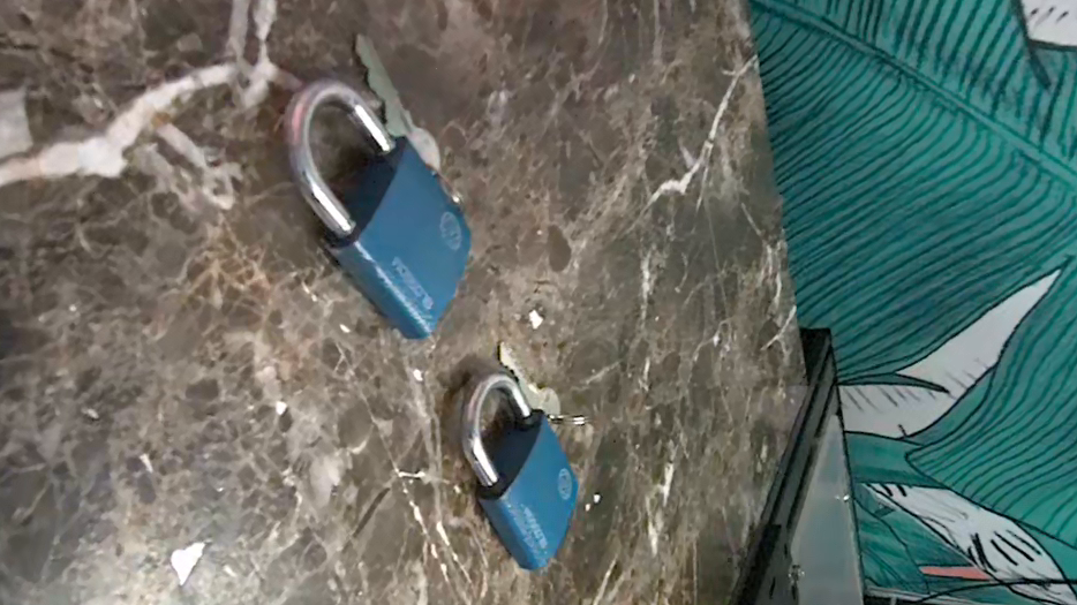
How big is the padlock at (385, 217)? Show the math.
Physical size ≈ 6.1 cm
Edge pixels: (291, 102), (452, 298)
Size in the image = √((452 − 291)² + (298 − 102)²) = 254 px
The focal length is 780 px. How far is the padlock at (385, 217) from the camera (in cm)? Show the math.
Distance from the camera = focal length × physical size / size in the image = 780 × 6.1 / 254 = 18.7 cm
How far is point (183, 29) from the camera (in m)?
0.164
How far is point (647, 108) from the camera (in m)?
0.356
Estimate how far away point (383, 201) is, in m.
0.192
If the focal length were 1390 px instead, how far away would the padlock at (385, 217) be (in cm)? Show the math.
Distance from the camera = focal length × physical size / size in the image = 1390 × 6.1 / 254 = 33.4 cm
